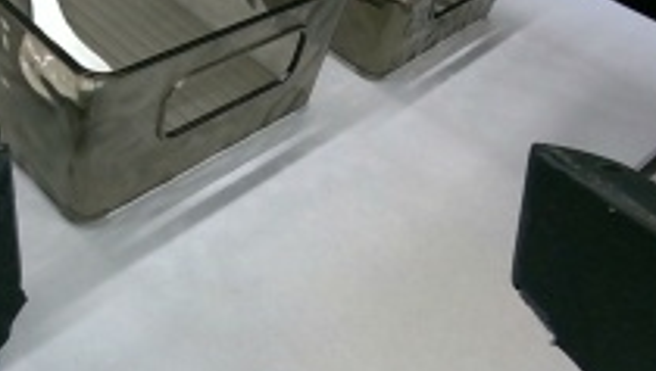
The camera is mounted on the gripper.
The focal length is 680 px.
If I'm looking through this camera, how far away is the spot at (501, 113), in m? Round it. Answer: Roughly 0.40 metres from the viewpoint.
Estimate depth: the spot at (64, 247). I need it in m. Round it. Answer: It's about 0.25 metres away.
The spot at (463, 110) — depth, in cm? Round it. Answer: 40 centimetres.
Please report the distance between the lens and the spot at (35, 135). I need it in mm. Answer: It's 245 millimetres away.
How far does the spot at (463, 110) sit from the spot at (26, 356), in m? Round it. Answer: That's roughly 0.27 metres.
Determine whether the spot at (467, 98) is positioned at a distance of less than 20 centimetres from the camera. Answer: no
